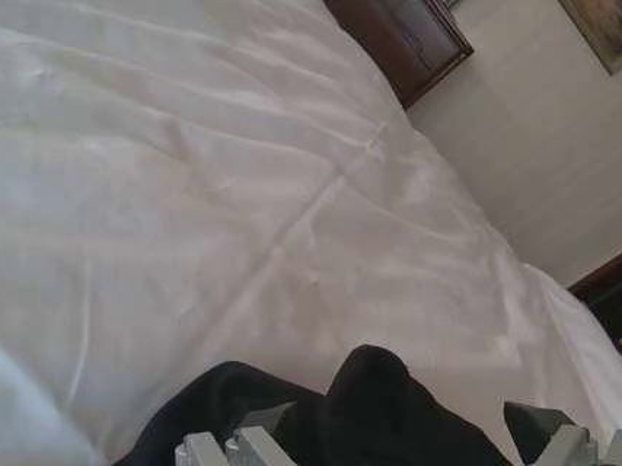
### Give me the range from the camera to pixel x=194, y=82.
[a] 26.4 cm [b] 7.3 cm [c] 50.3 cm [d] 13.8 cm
c

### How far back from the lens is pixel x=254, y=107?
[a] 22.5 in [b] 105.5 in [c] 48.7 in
a

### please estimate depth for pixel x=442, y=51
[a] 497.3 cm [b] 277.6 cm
b

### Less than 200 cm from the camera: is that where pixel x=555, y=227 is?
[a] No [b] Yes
a

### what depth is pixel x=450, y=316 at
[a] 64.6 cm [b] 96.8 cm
a

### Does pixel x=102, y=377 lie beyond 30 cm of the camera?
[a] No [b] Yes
a

